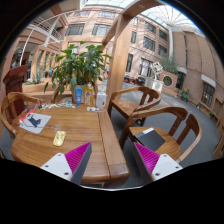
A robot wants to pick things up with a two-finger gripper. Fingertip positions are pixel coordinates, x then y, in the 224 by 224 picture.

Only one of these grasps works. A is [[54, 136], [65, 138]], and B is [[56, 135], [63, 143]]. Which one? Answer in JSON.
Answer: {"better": "A", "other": "slips"}

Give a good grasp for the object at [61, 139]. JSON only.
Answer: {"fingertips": [[53, 137], [65, 139]]}

